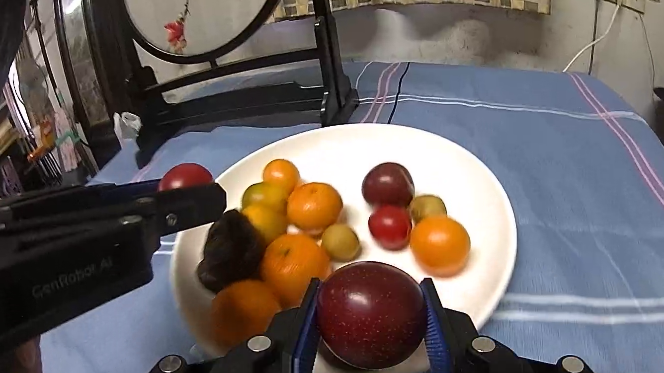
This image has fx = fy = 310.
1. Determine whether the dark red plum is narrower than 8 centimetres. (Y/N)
Y
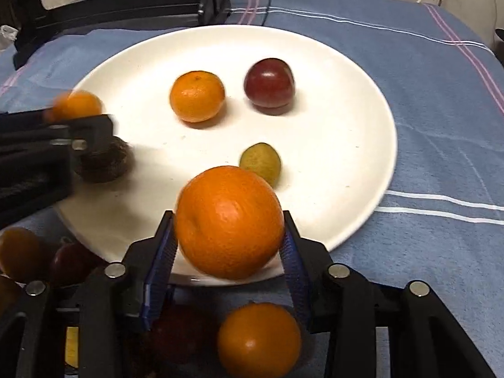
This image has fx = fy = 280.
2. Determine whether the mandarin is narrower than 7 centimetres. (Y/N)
Y
